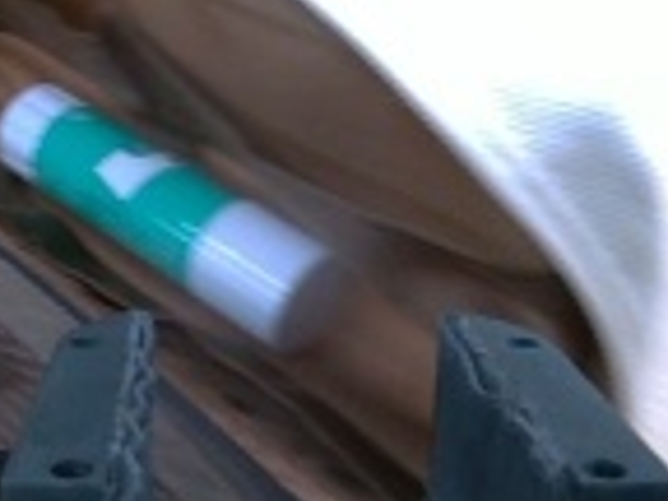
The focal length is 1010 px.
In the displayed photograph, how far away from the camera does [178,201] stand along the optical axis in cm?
20.0

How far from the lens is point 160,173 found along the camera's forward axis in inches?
8.05

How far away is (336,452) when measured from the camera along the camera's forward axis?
0.195 meters

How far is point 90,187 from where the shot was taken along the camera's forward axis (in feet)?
0.689

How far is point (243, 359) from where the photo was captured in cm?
20.4

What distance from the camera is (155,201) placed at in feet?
0.660

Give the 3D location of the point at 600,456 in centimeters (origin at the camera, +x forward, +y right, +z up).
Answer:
(7.7, 2.0, -1.6)

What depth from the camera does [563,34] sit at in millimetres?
308

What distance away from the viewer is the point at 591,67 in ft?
0.979

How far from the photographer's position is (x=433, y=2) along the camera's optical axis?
1.057ft
